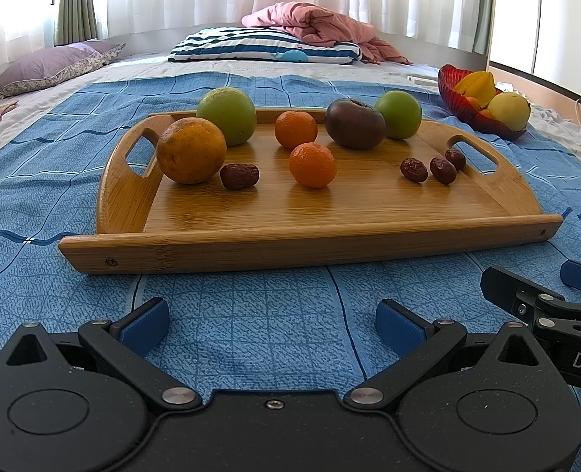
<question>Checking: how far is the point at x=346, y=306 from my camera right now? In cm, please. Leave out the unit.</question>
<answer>16.1</answer>
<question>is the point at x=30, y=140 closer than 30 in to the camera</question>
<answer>yes</answer>
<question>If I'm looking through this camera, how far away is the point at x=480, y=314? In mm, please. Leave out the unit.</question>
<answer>158</answer>
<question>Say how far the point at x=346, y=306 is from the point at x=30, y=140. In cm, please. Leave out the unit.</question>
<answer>45.3</answer>
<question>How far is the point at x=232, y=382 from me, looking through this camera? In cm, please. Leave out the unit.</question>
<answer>12.1</answer>
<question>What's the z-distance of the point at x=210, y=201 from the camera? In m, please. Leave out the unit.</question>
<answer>0.224</answer>
